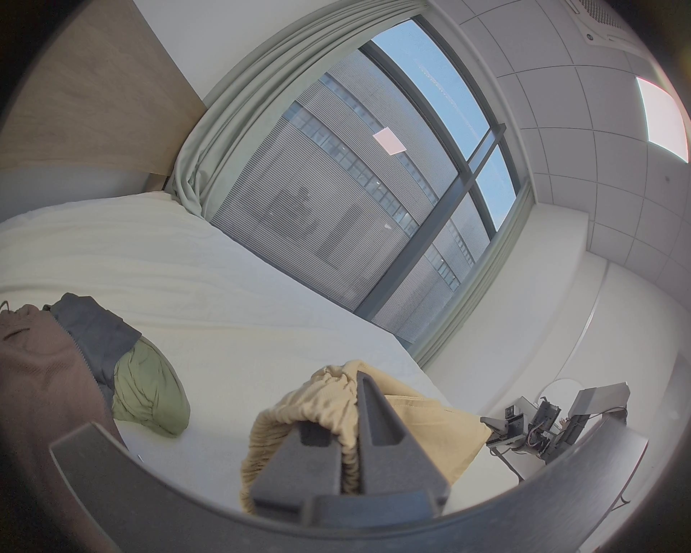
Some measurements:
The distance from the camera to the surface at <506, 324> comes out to 1.58 m.
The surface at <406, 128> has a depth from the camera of 1.14 m.
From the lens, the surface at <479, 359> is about 1.61 m away.
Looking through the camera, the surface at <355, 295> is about 1.54 m away.
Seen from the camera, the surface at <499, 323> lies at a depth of 1.63 m.
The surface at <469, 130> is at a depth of 1.32 m.
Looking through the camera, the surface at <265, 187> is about 1.00 m away.
